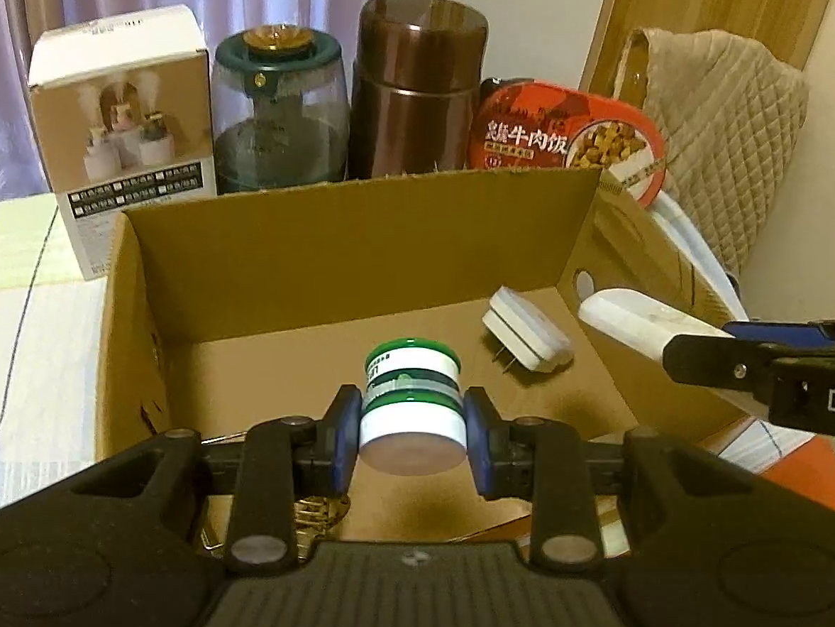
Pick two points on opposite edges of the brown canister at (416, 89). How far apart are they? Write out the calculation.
True size ≈ 10.6 cm
Endpoints: (354, 82), (479, 97)
Apparent size = √((479 − 354)² + (97 − 82)²) = 126 px
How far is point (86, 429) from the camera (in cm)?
29.5
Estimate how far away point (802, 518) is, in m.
0.055
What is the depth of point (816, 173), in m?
0.713
